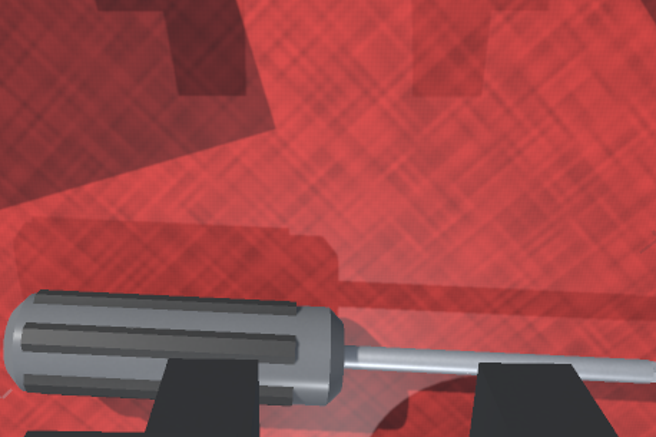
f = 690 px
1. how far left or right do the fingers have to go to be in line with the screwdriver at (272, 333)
0.015 metres left
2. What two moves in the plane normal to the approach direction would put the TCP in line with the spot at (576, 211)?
0.048 metres right, 0.013 metres up
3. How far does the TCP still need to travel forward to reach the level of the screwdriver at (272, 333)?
About 0.036 metres
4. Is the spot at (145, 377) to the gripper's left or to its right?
Left
